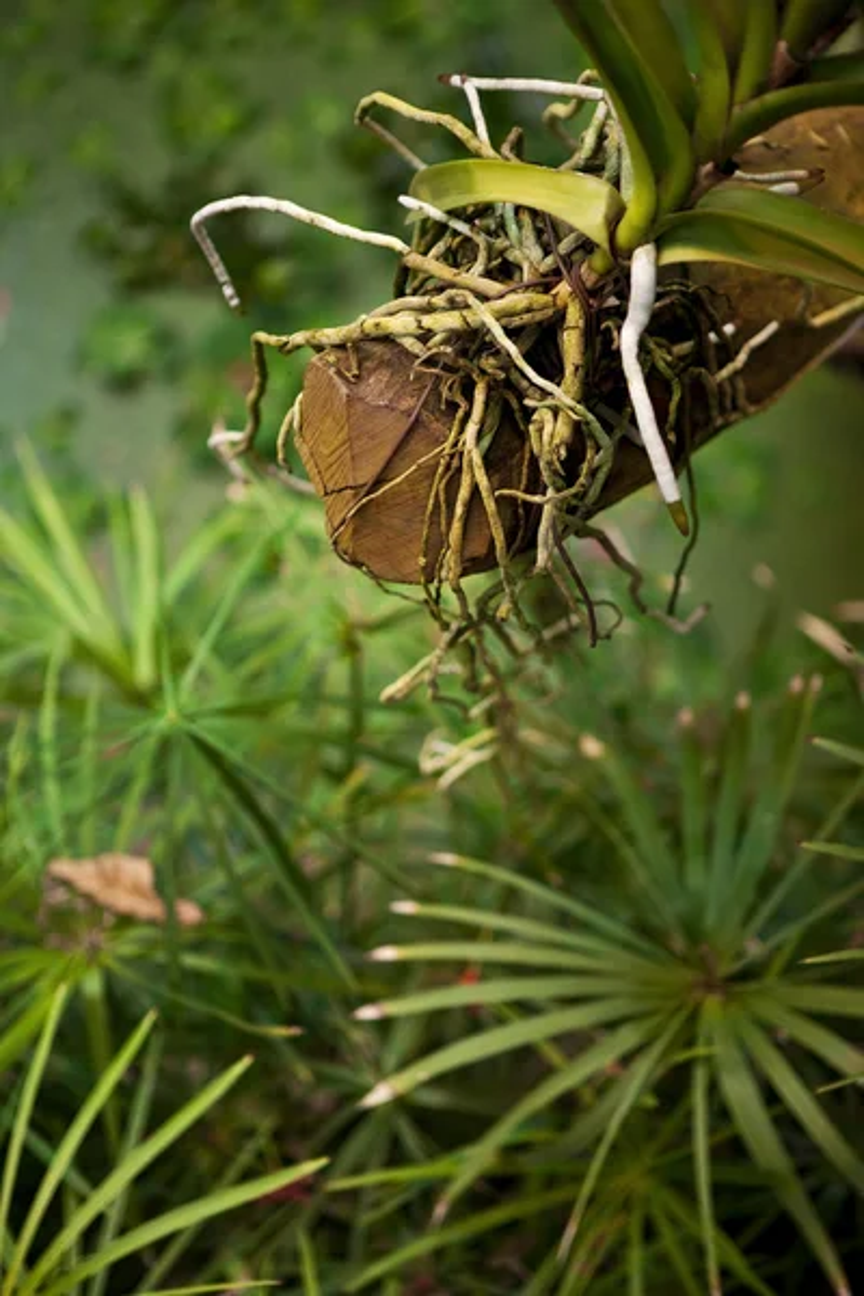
How far off is the dead leaf on ground located at column 122, row 886 from whoever took this picture? I need it in meters. Tell me briefly.
Looks like 1.139 meters.

Tell me how far into the scene the green orchid leaf located at column 523, row 191 sits, measured from the camera. I need it in meters. Tell me briefly.
Roughly 0.773 meters.

What's the extra depth of the narrow green blade located at column 502, row 1044 beyond the spot at column 428, row 554? I need it in meters. Answer in a sentence.
The narrow green blade located at column 502, row 1044 sits 0.194 meters further back.

Does the spot at column 646, row 1024 or the white aerial root located at column 640, row 385 sit farther from the camera? Answer in a sentence.
The spot at column 646, row 1024 is further.

how far apart the spot at column 428, row 554 and the narrow green blade located at column 502, row 1044
I need it in meters. Tell me briefly.
Best guess: 0.323 meters.

At what distance from the camera does the spot at column 793, row 225 appear? I need it in meters. Answer in a sentence.
It's about 0.745 meters away.

What's the range from the camera to the spot at column 586, row 815? I need it in meters. Tell me briefly.
Approximately 1.255 meters.

If I drew a straight line from the dead leaf on ground located at column 122, row 886 to the white aerial root located at column 640, row 385, how long would it be? I need it in meters. Tell me briefly.
Just about 0.523 meters.

